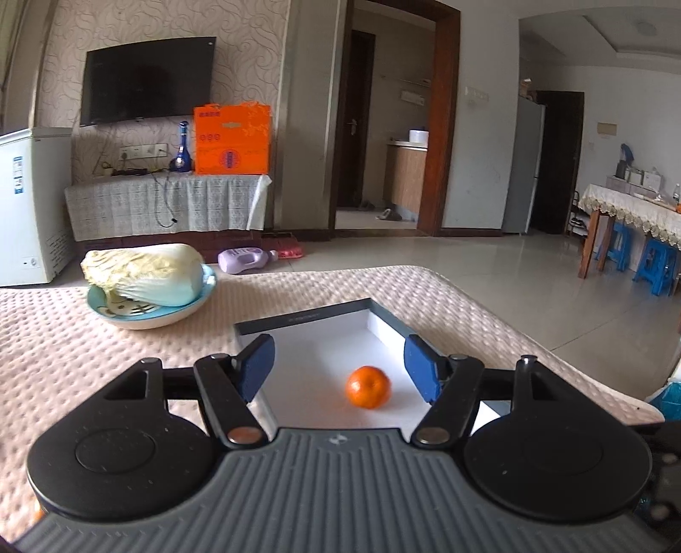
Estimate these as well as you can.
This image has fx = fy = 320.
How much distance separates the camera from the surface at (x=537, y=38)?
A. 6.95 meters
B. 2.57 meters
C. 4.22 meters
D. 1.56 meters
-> B
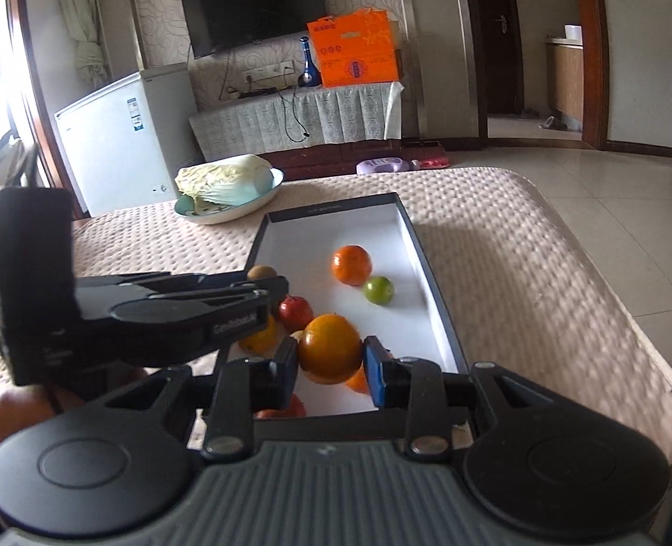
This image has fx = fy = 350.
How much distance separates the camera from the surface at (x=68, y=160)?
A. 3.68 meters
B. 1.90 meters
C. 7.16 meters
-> B
